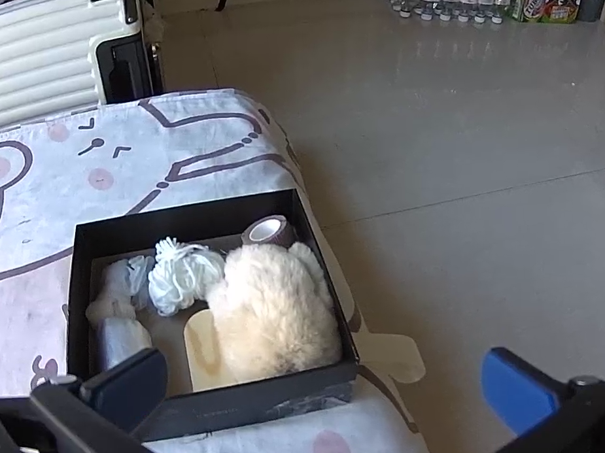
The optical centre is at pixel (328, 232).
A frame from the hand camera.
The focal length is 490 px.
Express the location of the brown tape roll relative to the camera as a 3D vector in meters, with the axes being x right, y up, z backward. -0.052, 0.001, -0.430
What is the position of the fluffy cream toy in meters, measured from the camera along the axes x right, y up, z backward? -0.037, -0.049, -0.326
